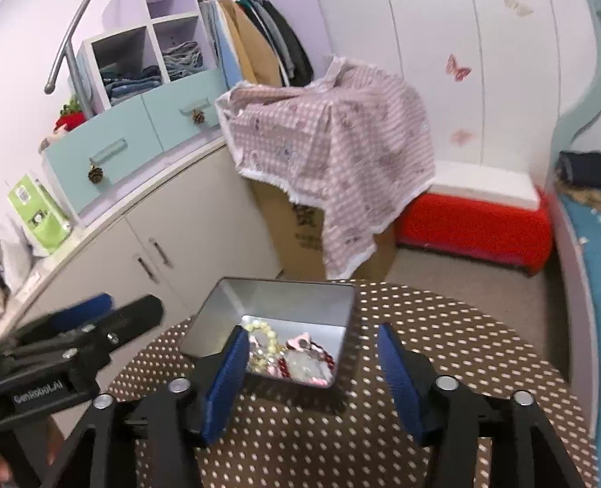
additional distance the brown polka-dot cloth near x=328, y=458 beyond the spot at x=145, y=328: 4.5 centimetres
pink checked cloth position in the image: x=337, y=144
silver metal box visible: true
